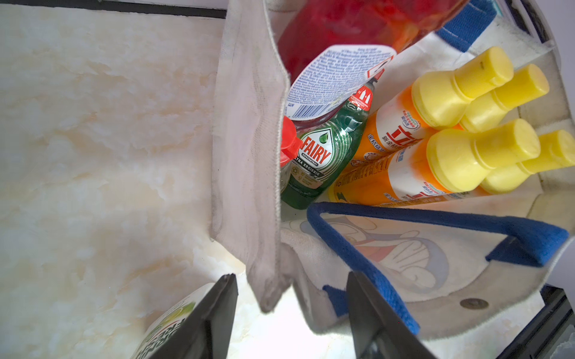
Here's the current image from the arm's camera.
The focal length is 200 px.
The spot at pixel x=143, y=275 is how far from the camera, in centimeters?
24.0
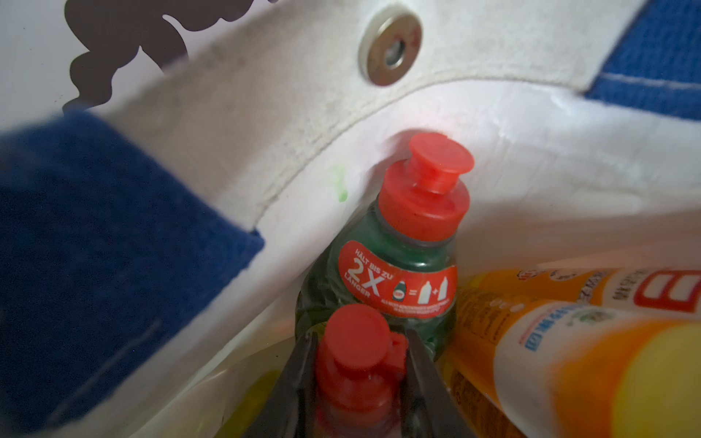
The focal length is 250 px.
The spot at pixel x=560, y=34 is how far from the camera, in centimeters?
6.7
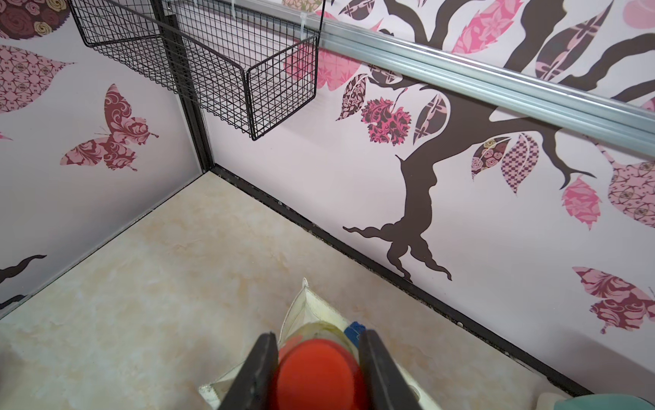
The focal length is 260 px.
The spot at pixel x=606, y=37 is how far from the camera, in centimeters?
25.6
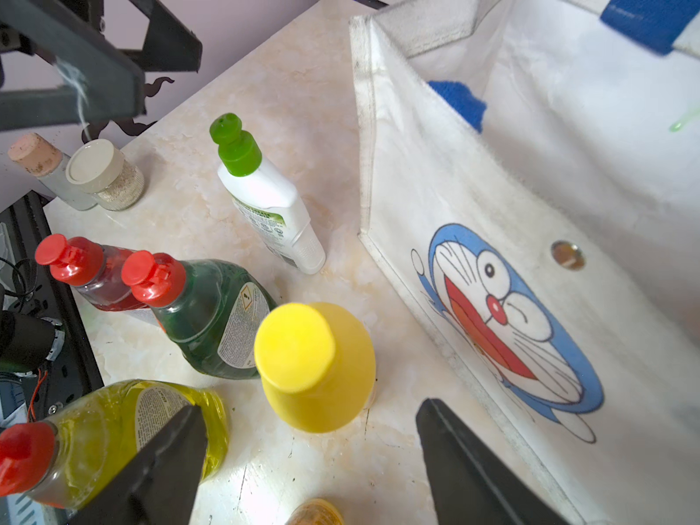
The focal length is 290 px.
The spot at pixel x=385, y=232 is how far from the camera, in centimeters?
31.8
